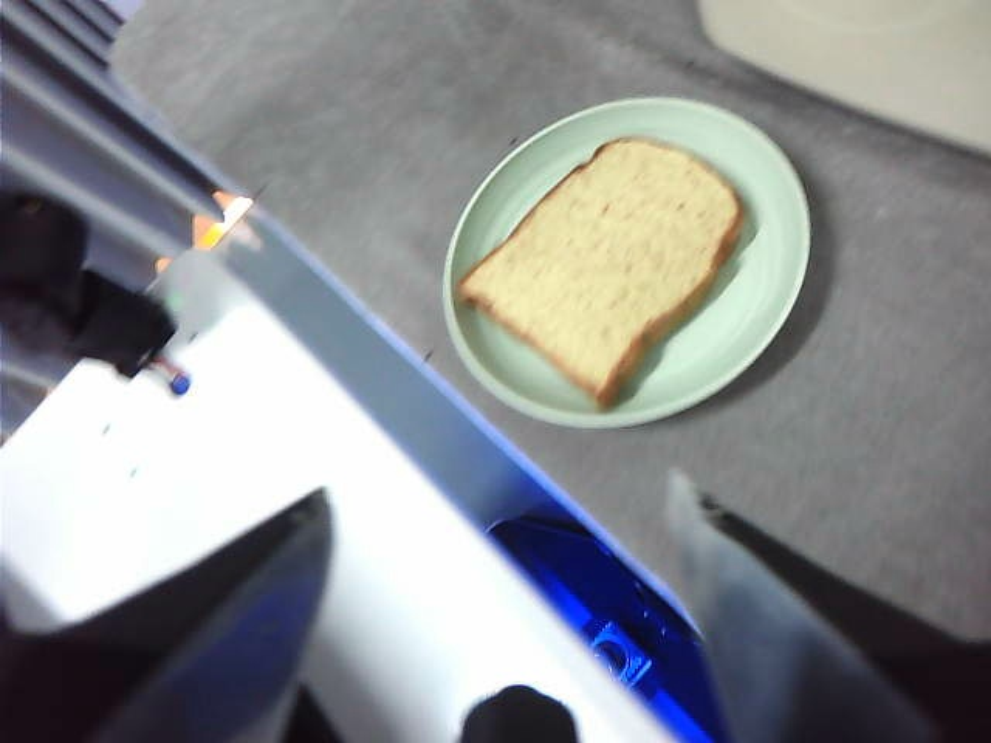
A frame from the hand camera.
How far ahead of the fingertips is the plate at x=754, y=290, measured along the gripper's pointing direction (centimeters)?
23.9 cm
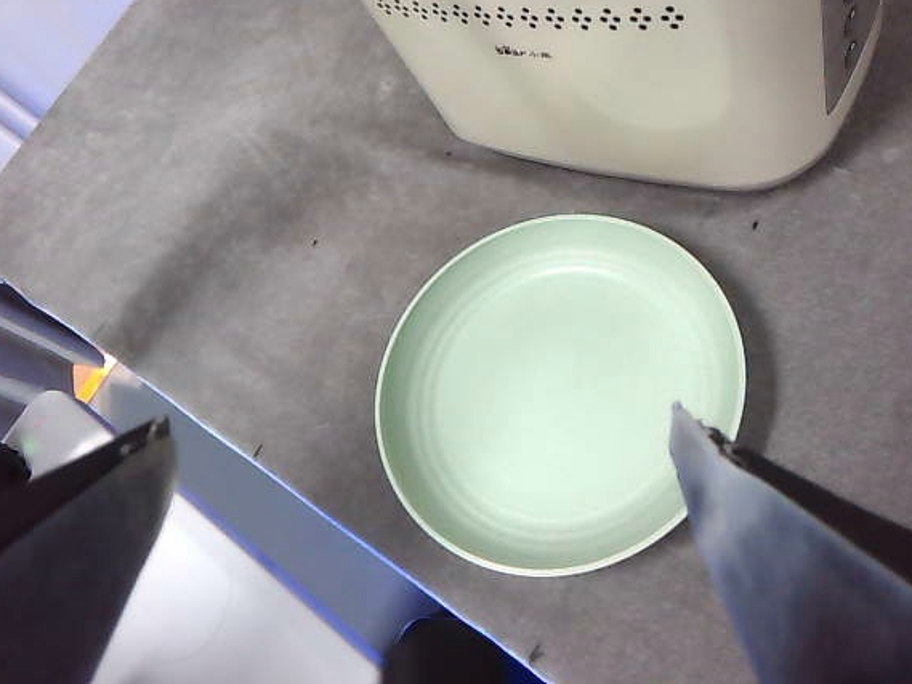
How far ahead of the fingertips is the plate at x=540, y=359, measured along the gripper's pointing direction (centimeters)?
25.8 cm
